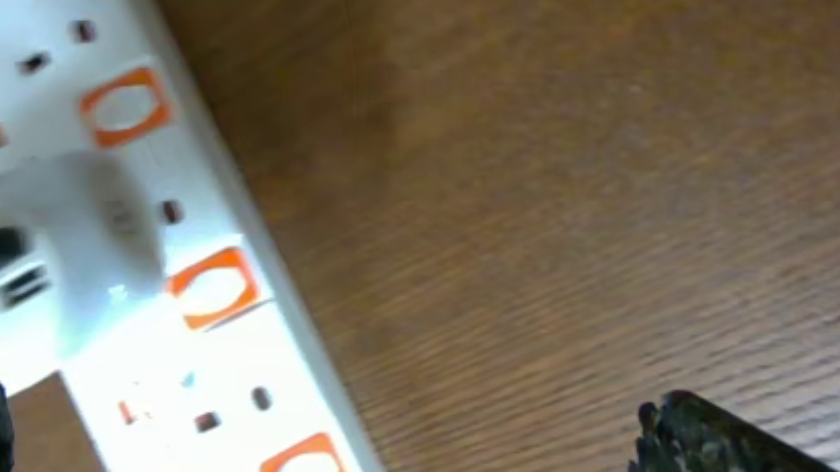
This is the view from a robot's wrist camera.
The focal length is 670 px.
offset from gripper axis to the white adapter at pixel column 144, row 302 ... 2 inches to the left, then 1 inch down.
